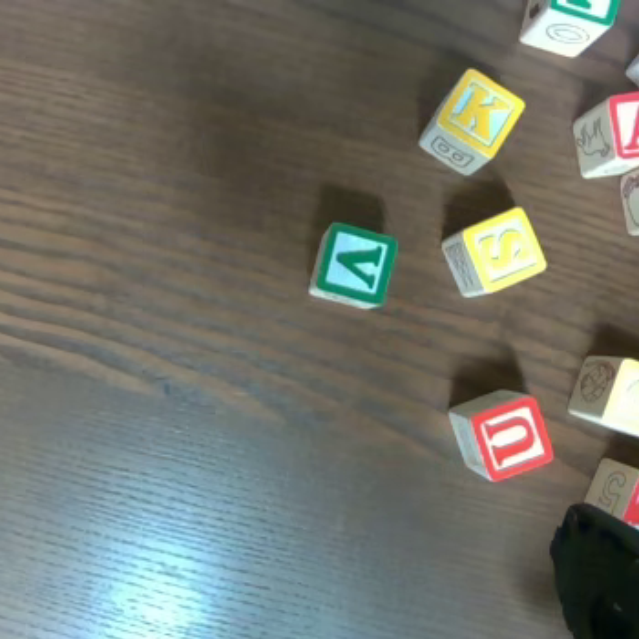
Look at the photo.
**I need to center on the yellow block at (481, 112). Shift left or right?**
right

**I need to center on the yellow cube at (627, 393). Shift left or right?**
right

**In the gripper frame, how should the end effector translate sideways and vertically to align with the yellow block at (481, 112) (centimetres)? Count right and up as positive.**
9.5, 4.4

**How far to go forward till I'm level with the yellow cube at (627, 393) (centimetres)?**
14.9

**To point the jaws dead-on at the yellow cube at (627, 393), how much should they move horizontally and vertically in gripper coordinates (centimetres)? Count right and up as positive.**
15.9, -6.6

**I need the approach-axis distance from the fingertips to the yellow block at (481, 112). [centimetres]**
20.4

